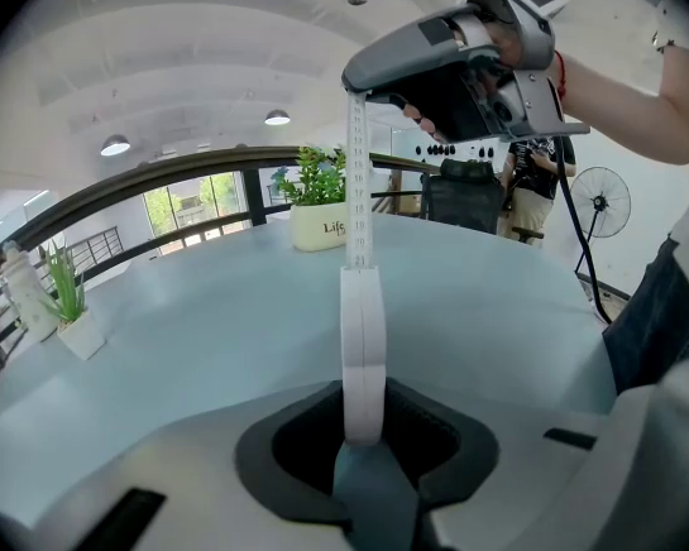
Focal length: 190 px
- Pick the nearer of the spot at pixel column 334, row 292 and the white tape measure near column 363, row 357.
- the white tape measure near column 363, row 357
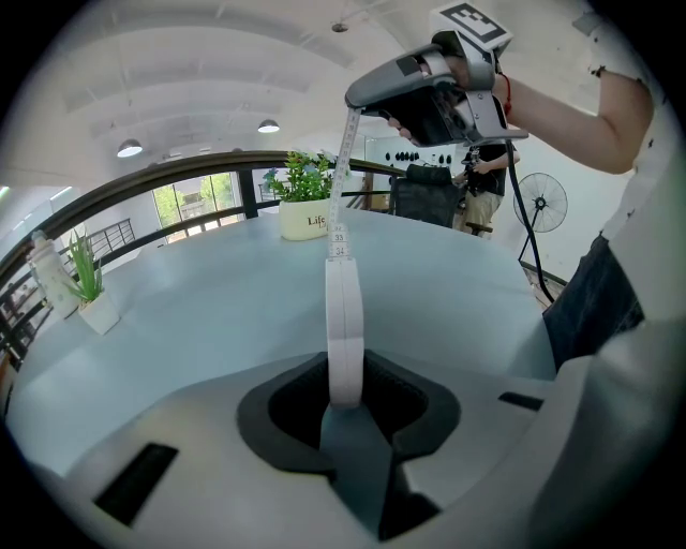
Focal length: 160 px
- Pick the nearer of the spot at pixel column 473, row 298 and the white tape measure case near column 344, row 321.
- the white tape measure case near column 344, row 321
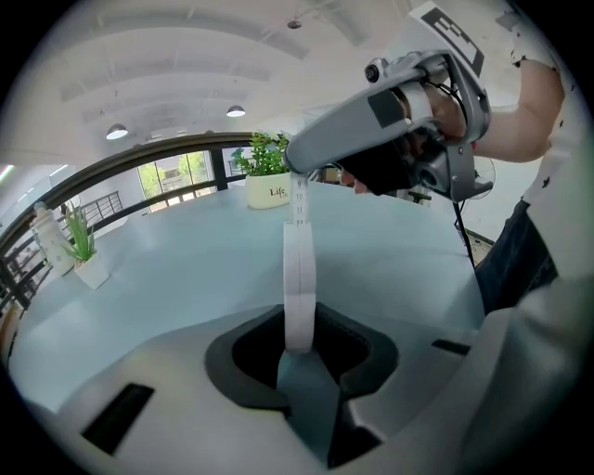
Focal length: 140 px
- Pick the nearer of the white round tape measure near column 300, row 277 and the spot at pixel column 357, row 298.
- the white round tape measure near column 300, row 277
